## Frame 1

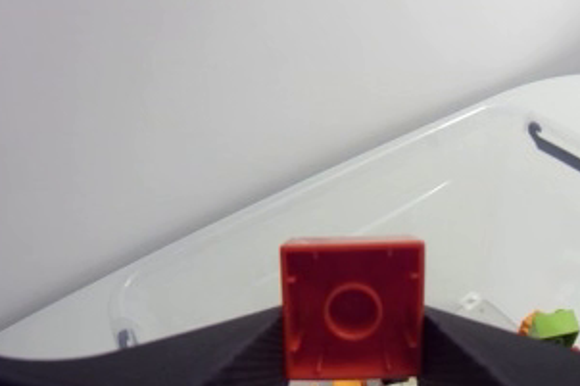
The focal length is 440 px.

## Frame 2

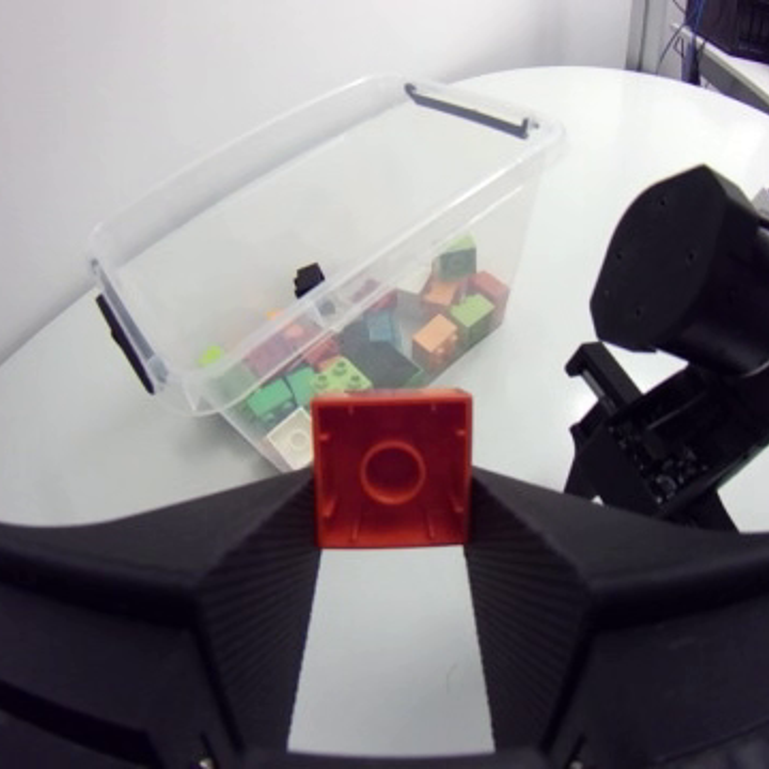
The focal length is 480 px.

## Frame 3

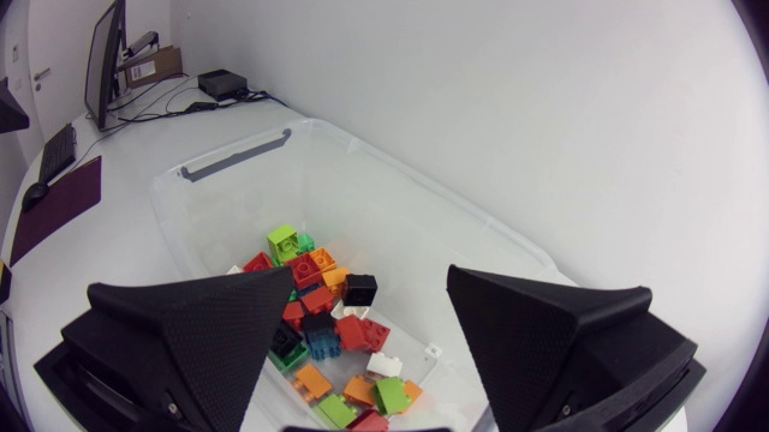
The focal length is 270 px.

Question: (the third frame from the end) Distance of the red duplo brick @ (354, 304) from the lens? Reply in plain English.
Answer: The estimated depth of the red duplo brick @ (354, 304) from the camera is 9.6 cm.

